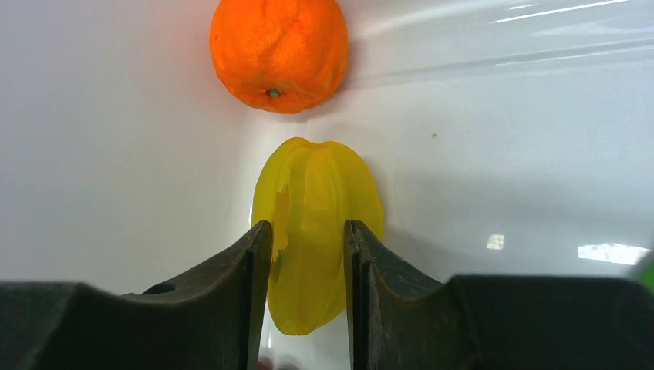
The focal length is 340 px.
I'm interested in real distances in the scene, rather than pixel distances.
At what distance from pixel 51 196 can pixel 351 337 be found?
0.136m

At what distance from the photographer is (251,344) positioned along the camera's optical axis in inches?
3.91

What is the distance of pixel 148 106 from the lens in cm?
16.6

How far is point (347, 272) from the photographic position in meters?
0.134

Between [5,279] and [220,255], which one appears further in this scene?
[5,279]

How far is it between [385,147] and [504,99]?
60 millimetres

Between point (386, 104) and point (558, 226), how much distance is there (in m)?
0.099

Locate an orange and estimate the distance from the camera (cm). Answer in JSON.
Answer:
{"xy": [279, 49], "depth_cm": 15.3}

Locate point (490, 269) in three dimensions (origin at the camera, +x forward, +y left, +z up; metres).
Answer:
(0.146, -0.072, -0.036)

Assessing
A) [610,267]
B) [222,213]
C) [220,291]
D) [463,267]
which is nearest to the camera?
[220,291]

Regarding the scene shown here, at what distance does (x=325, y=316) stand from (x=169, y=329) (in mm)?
101

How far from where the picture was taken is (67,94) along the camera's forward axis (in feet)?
0.461

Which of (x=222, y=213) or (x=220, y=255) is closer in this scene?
(x=220, y=255)

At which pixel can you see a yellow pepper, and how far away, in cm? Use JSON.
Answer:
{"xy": [319, 200], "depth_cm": 13.6}

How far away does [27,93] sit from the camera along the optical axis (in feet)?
0.428

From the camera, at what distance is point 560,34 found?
0.143 metres

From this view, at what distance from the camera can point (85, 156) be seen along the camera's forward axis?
0.484ft

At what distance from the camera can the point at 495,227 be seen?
0.147m

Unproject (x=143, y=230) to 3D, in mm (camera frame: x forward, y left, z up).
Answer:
(170, 94, -21)
